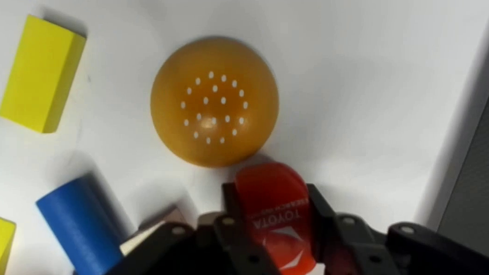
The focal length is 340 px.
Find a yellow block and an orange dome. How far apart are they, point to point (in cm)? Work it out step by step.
Yellow block: at (50, 45), depth ~ 17.8 cm
Orange dome: at (213, 93), depth ~ 16.9 cm
Offset in the image plane ~ 8.9 cm
Depth offset = 17.8 - 16.9 = 0.9 cm
Distance = sqrt(offset in the image plane**2 + depth offset**2) = sqrt(8.9**2 + 0.9**2) = 8.9 cm
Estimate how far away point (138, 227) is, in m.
0.206
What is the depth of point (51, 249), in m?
0.211
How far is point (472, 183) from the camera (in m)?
0.184
